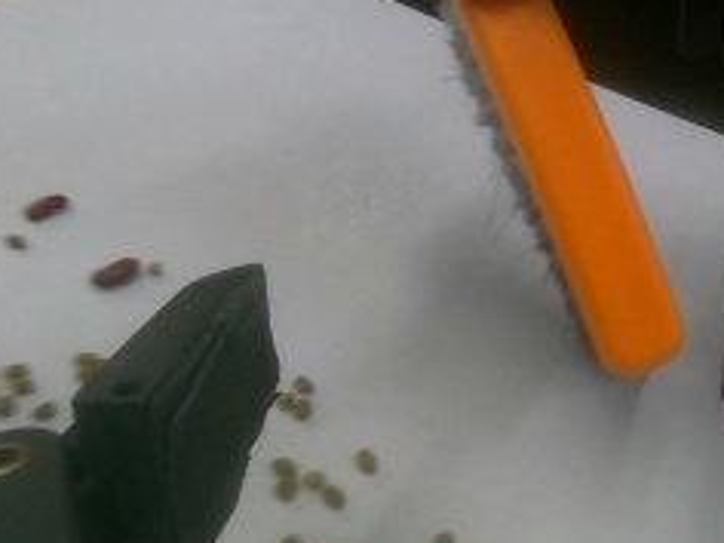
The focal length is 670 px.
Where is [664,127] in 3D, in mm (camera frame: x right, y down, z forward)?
(178, -85, 374)

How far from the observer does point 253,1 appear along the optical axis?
430 mm

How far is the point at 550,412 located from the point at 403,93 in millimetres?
216

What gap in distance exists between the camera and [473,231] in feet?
0.854

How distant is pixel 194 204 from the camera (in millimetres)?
249

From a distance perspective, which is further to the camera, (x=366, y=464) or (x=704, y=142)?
(x=704, y=142)

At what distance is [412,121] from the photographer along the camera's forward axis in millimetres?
331

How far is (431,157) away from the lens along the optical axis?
0.995ft

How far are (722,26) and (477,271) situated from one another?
112mm

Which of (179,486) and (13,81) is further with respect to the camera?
(13,81)

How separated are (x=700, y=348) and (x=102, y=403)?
21.3cm

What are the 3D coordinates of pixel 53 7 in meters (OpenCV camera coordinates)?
(-0.162, -0.140, 0.369)

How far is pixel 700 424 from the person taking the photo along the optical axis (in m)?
0.194

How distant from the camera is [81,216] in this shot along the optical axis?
23.5 centimetres

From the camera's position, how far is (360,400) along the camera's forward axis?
7.35 inches

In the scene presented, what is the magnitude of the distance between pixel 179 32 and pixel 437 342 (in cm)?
25.3

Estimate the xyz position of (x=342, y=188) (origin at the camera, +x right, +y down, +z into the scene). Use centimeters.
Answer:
(-0.7, -3.3, 27.2)

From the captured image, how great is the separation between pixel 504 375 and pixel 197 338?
140mm

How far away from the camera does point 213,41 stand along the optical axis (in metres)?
0.369

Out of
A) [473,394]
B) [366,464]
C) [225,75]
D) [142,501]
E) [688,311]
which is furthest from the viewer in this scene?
[225,75]

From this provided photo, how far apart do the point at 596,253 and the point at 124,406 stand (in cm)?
11.6

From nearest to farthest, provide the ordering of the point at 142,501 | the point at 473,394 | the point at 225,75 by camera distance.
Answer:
the point at 142,501
the point at 473,394
the point at 225,75

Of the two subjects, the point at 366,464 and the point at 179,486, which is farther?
the point at 366,464
